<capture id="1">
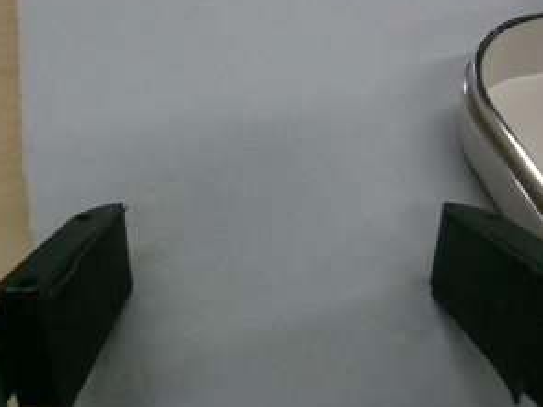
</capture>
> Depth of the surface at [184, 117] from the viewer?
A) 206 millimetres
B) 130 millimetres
B) 130 millimetres
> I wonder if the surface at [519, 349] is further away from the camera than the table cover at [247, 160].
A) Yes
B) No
B) No
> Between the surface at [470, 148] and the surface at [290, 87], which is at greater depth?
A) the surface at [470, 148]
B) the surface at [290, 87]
B) the surface at [290, 87]
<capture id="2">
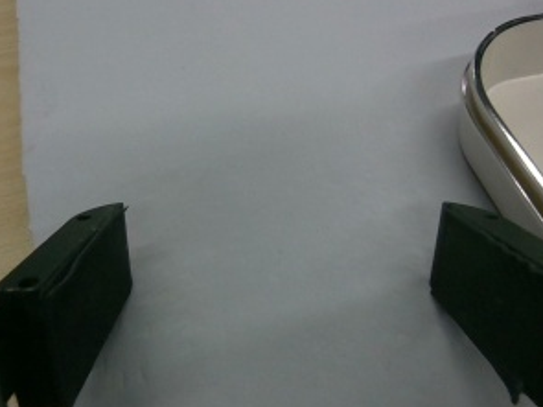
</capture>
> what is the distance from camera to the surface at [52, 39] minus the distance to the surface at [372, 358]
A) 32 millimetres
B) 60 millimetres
B) 60 millimetres
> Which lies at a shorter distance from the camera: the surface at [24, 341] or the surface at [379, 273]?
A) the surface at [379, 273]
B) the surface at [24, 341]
B) the surface at [24, 341]
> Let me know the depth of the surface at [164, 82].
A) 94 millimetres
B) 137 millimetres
B) 137 millimetres
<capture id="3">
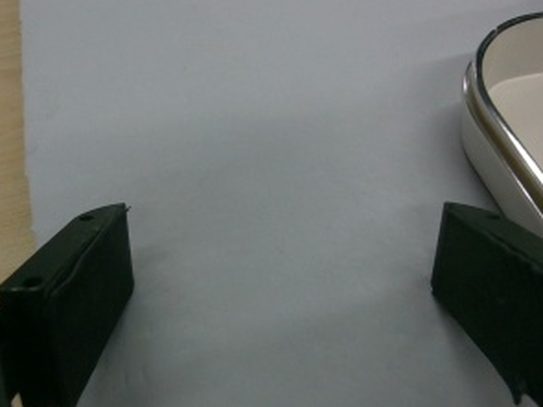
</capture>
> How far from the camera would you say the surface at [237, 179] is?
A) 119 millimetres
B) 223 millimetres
A) 119 millimetres
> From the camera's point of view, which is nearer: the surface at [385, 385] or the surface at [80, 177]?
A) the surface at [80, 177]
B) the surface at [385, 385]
B) the surface at [385, 385]
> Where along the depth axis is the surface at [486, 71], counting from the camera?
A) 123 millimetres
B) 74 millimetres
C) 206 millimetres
A) 123 millimetres
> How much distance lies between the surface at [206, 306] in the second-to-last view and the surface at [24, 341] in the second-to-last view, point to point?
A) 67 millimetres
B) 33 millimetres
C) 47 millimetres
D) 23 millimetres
C) 47 millimetres
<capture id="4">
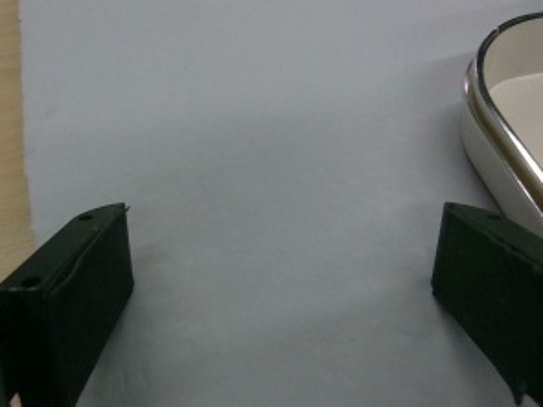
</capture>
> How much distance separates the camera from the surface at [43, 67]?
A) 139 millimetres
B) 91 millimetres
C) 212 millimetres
A) 139 millimetres
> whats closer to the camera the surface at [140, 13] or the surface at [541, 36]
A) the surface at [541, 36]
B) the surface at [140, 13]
A) the surface at [541, 36]
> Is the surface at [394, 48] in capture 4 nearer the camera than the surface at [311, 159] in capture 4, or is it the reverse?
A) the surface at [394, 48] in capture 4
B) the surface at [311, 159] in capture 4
B) the surface at [311, 159] in capture 4
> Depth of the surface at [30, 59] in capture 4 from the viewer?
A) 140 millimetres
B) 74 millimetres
A) 140 millimetres
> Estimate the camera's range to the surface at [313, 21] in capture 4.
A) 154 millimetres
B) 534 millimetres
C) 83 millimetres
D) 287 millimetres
A) 154 millimetres
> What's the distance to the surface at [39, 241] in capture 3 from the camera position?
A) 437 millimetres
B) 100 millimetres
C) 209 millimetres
B) 100 millimetres
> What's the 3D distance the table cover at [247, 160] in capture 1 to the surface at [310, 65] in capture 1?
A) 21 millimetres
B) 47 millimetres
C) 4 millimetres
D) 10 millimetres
B) 47 millimetres
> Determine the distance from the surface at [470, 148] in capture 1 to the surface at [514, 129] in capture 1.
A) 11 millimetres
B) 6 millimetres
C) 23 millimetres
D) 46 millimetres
C) 23 millimetres
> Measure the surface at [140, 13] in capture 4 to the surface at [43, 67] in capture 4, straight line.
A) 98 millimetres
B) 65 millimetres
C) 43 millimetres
C) 43 millimetres
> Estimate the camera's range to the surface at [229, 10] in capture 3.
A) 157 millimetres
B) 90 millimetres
A) 157 millimetres
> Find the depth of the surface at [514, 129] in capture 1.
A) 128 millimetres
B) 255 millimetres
A) 128 millimetres
